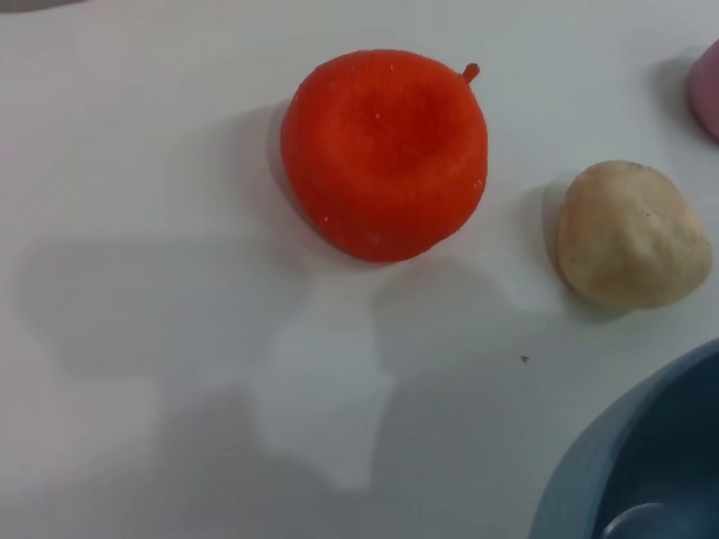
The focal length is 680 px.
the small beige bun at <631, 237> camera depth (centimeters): 27.7
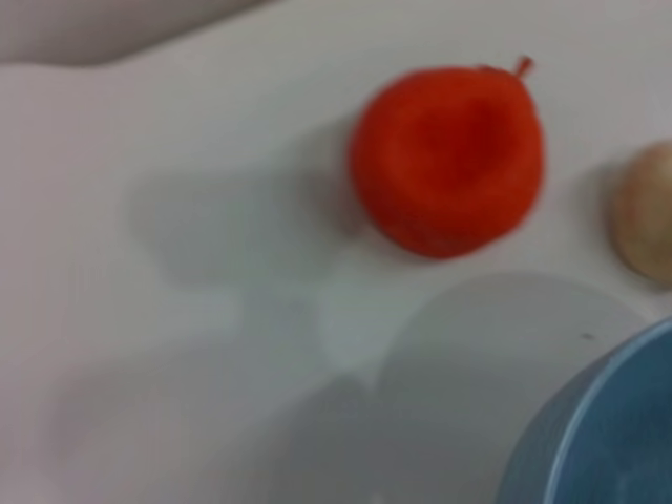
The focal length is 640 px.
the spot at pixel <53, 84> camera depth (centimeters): 30.3
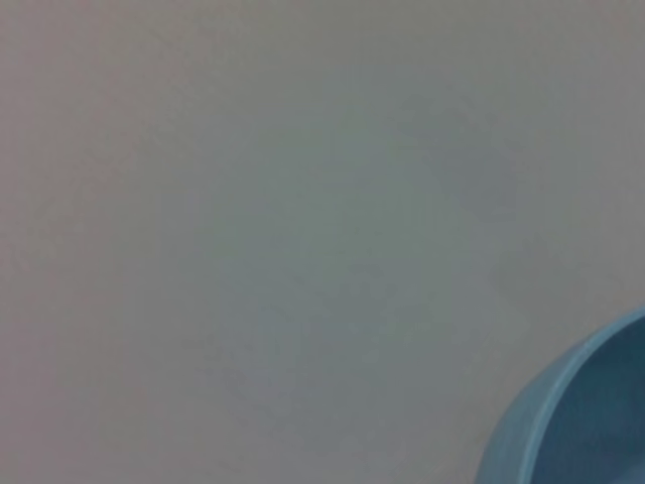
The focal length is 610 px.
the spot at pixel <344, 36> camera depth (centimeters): 33.2
